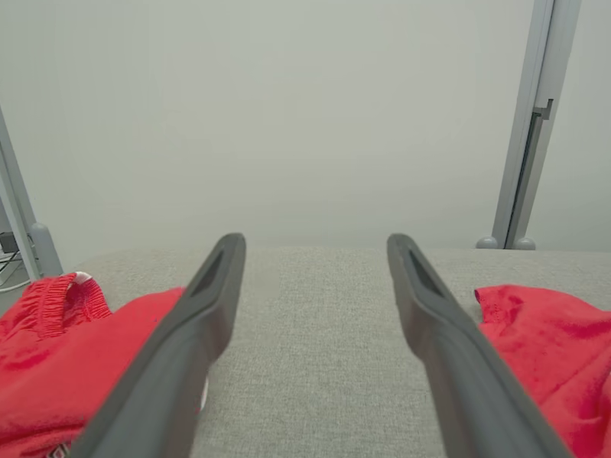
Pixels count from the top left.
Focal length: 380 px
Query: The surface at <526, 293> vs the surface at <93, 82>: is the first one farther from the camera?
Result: No
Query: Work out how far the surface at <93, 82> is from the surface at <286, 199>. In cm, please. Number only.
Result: 41
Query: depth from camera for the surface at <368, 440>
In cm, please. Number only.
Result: 22
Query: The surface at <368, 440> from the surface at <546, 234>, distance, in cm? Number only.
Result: 65
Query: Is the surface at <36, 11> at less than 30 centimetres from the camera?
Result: No
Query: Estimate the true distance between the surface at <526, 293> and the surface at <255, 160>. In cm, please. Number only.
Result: 53
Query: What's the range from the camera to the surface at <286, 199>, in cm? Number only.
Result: 74
